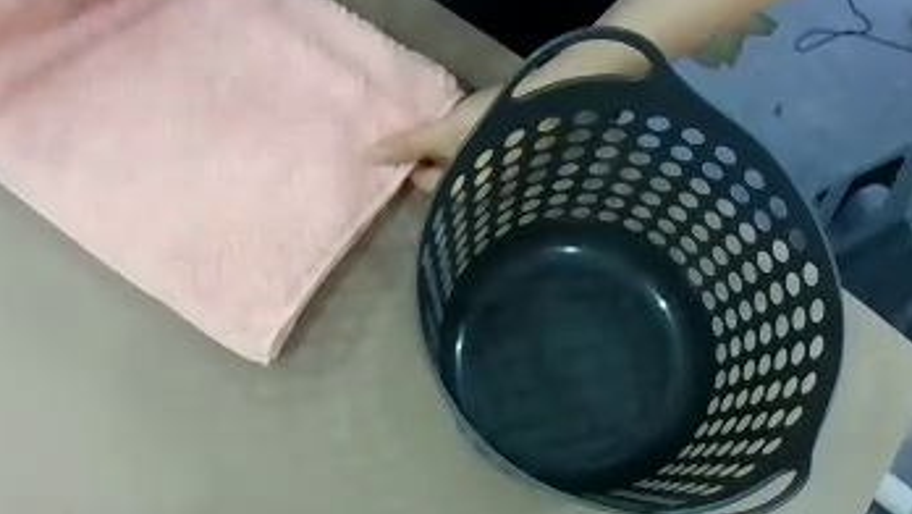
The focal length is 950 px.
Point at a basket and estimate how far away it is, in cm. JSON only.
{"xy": [630, 302], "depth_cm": 71.0}
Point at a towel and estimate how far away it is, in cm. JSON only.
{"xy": [182, 108], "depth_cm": 65.6}
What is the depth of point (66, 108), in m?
0.644
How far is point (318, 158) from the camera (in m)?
0.663
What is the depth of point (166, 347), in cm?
65.2
